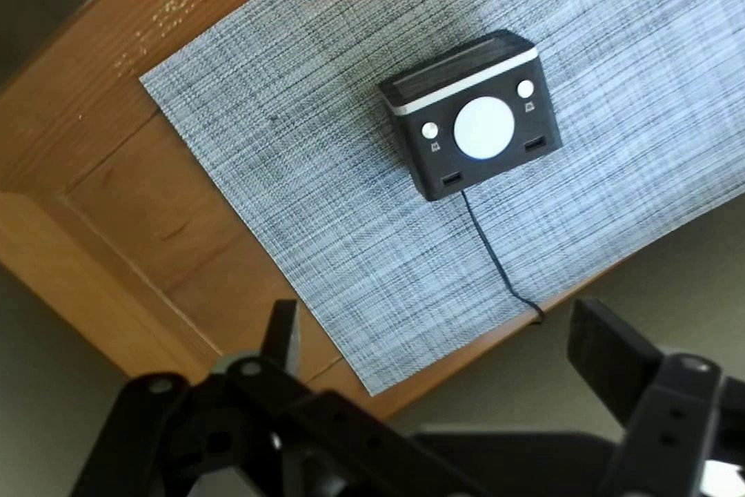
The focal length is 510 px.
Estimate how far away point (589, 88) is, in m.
0.394
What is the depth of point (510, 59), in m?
0.318
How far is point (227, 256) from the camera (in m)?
0.434
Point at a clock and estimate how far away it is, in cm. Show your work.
Location: (476, 120)
Edges: (400, 143), (545, 81)
Apparent size = √((545 - 400)² + (143 - 81)²) = 158 px
Actual size ≈ 9.9 cm
Distance = focal length × actual size / apparent size = 510 × 9.9 / 158 = 32.0 cm
